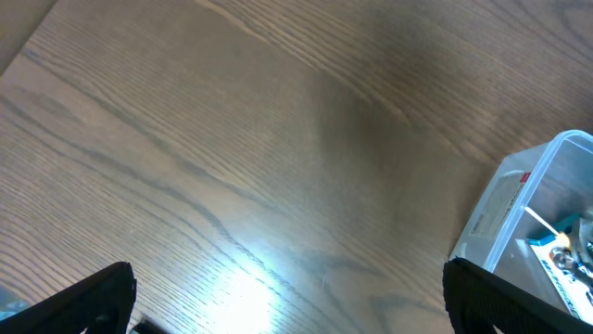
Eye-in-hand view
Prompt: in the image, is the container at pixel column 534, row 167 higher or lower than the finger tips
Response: Higher.

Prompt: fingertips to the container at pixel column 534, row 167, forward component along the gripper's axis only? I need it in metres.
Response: Approximately 0.195 metres.

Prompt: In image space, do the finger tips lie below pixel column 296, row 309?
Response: No.

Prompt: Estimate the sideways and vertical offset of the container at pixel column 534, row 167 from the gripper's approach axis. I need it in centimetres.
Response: Right 23.4 centimetres and down 5.8 centimetres.

